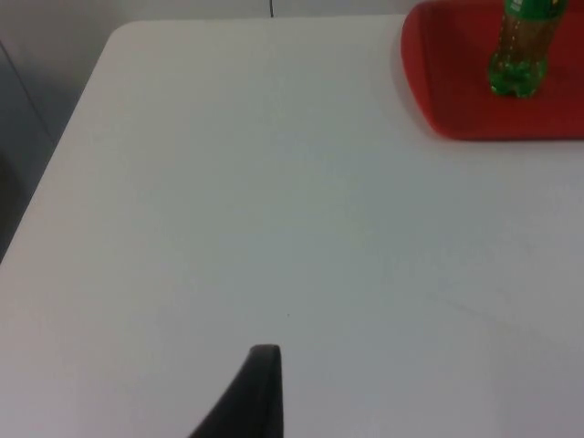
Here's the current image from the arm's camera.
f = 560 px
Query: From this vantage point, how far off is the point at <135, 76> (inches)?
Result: The point at <135, 76> sits about 26.8 inches away.
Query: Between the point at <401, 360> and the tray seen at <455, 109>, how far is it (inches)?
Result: Roughly 11.9 inches in a straight line.
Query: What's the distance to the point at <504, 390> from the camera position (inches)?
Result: That's 15.9 inches.
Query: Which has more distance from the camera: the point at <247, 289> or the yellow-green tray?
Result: I don't see the yellow-green tray anywhere in the frame.
